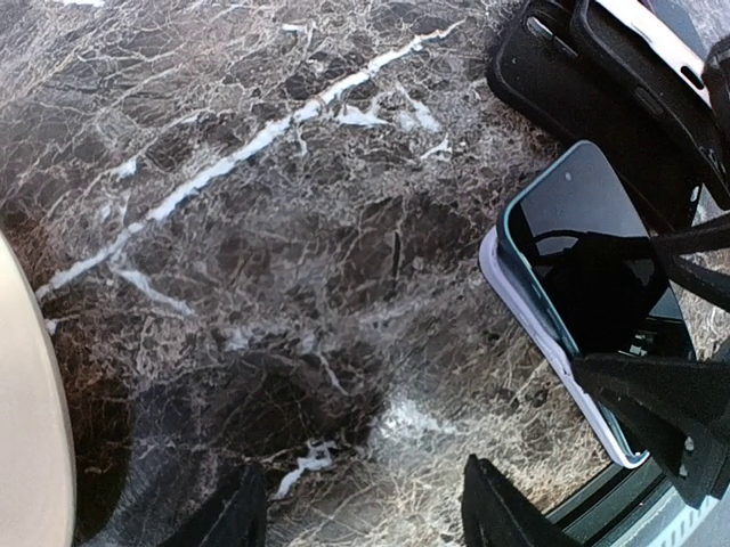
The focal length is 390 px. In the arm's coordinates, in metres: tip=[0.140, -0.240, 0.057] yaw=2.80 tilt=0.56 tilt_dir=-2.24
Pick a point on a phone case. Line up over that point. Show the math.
Phone case: at (538, 73)
Where the gripper would land: (338, 432)
Offset right in the picture ≈ 0.100 m
Offset up in the picture ≈ 0.160 m
Picture right, in the arm's axes = (cos(yaw), sin(yaw)) = (cos(2.80), sin(2.80)) = (-0.942, 0.335)
Picture up, in the arm's axes = (-sin(yaw), cos(yaw)) = (-0.335, -0.942)
Move = offset right * picture right + offset up * picture up = 0.100 * (-0.942, 0.335) + 0.160 * (-0.335, -0.942) = (-0.148, -0.117) m
Goal = tip + move = (0.140, -0.240) + (-0.148, -0.117) = (-0.008, -0.357) m
Distance to move = sqrt((-0.148)^2 + (-0.117)^2) = 0.189 m
Lined up to begin with (within 0.02 m)? 0.189 >= 0.02, so no
